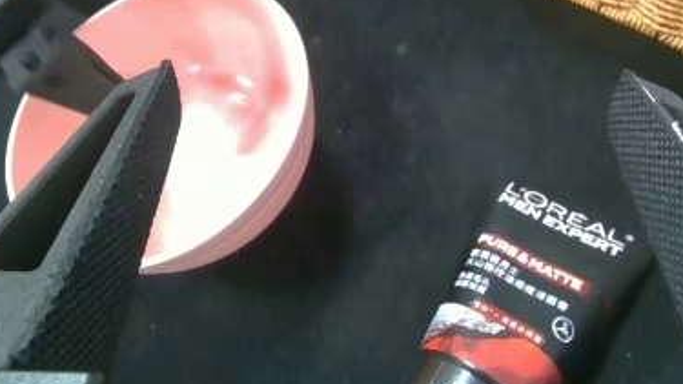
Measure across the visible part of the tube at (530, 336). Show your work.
Real size ~ 5.3 cm
Edge pixels: (451, 295), (580, 363)
Size in the image = sqrt((580 - 451)**2 + (363 - 295)**2) = 146 px
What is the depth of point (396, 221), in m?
0.290
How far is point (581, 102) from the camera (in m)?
0.296
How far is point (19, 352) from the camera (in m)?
0.066
